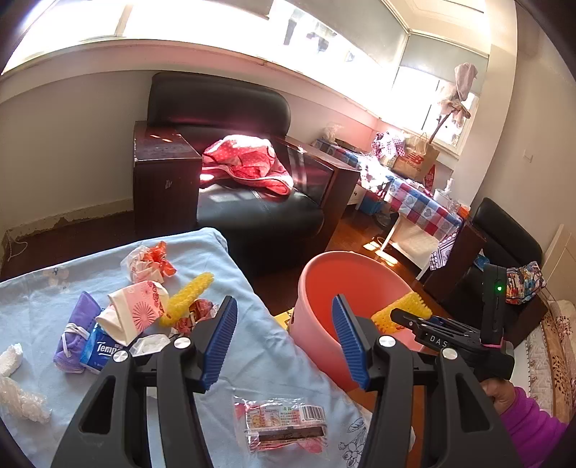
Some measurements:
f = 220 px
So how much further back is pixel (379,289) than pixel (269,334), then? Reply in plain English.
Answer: Relative to the camera, pixel (379,289) is deeper than pixel (269,334) by 5.7 in.
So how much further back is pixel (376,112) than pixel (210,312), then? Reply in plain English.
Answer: Relative to the camera, pixel (376,112) is deeper than pixel (210,312) by 63.6 in.
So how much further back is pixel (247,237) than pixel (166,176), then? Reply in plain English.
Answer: Relative to the camera, pixel (247,237) is deeper than pixel (166,176) by 10.5 in.
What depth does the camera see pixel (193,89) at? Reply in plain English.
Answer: The picture puts pixel (193,89) at a depth of 30.3 in.
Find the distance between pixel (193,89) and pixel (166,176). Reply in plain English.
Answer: Taking depth into account, pixel (193,89) and pixel (166,176) are 24.7 in apart.
